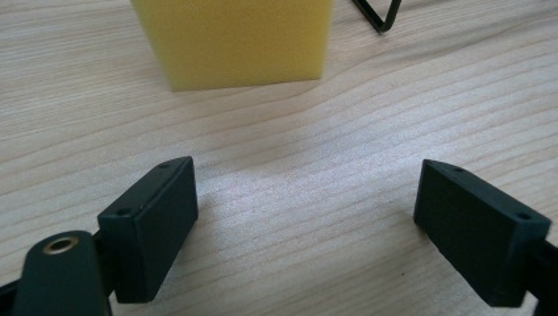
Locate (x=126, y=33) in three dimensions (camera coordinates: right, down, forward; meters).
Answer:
(-0.079, -0.065, 0.147)

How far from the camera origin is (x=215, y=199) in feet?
0.347

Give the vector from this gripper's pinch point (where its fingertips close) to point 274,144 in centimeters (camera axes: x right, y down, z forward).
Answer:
(-1.2, -1.3, 0.4)

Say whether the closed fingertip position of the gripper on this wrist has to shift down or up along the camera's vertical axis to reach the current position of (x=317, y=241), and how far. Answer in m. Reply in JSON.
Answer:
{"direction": "down", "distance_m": 0.021}

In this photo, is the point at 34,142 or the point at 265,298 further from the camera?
the point at 34,142

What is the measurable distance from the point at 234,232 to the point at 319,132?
0.053 meters

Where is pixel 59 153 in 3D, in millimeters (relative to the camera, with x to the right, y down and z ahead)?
(-88, -2, 113)

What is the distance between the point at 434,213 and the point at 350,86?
0.234 feet

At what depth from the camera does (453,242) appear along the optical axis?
7.7cm

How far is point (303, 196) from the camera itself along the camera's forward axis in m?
0.107

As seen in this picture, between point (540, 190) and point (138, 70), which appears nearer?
point (540, 190)

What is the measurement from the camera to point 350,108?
4.97 inches

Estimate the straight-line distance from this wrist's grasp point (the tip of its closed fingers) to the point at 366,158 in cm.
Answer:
2.6

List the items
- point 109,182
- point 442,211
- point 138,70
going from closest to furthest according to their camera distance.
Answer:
1. point 442,211
2. point 109,182
3. point 138,70

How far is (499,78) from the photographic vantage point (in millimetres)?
136

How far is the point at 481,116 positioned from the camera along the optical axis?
0.412ft

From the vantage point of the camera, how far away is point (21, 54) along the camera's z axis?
5.47 inches

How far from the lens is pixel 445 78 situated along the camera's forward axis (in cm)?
13.6

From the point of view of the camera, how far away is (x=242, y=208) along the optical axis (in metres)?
0.104

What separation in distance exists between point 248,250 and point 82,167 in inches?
2.88

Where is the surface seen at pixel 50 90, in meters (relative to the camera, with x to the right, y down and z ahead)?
(-0.104, -0.031, 0.129)

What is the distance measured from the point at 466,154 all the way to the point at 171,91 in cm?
12.9

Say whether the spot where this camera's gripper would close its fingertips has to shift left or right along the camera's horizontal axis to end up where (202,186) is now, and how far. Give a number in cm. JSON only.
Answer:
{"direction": "left", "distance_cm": 3.9}

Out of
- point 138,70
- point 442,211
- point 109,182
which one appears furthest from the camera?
point 138,70

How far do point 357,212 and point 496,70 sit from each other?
10.6 cm

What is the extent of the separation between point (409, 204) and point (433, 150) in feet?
0.090

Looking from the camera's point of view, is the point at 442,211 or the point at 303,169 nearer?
the point at 442,211
